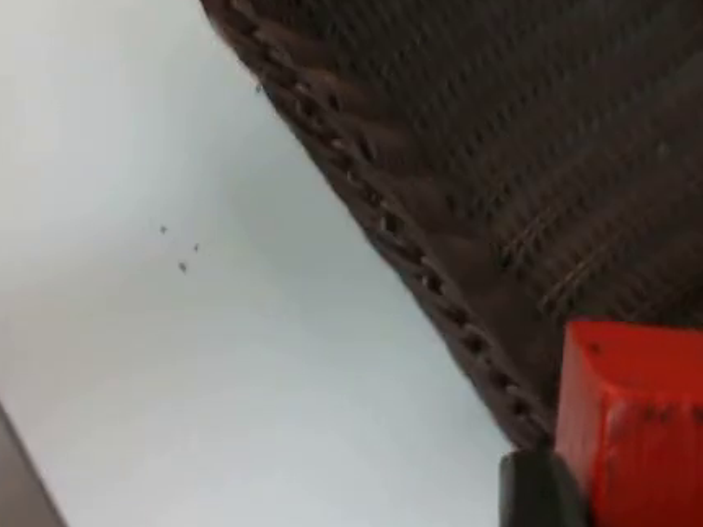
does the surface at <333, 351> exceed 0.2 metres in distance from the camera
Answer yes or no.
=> Yes.
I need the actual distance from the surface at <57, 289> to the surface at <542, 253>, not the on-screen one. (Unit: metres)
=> 0.180 metres
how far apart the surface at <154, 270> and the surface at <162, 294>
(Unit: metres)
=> My estimate is 0.010 metres.
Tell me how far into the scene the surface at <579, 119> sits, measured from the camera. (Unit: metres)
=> 0.360 metres from the camera.
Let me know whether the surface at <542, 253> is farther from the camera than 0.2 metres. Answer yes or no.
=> Yes.
